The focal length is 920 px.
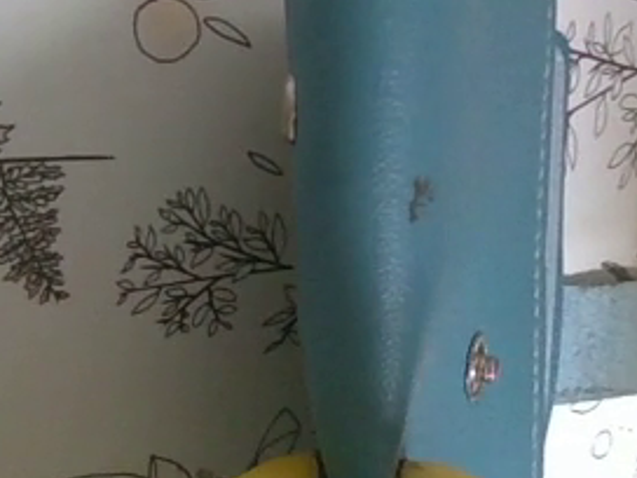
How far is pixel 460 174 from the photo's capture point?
0.090 meters

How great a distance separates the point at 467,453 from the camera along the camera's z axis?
4.37 inches

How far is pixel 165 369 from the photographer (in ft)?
0.363

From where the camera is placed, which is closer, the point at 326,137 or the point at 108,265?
the point at 326,137

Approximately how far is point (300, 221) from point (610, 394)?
0.364 ft

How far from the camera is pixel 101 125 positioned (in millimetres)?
100

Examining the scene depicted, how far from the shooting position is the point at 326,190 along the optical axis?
0.079 m

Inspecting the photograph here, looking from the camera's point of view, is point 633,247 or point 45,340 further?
point 633,247

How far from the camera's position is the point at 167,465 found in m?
0.113

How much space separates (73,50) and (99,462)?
0.047 meters

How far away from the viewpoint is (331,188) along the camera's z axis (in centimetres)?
7.9

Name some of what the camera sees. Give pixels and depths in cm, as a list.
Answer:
- card holder [418,200]: 8.0 cm

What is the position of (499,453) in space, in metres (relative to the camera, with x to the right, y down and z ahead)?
(0.024, 0.028, 0.120)

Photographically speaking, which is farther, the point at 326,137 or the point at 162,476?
the point at 162,476

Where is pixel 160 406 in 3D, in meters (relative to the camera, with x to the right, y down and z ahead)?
(-0.019, 0.020, 0.111)

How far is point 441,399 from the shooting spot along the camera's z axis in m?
0.102

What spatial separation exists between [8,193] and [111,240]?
0.013 m
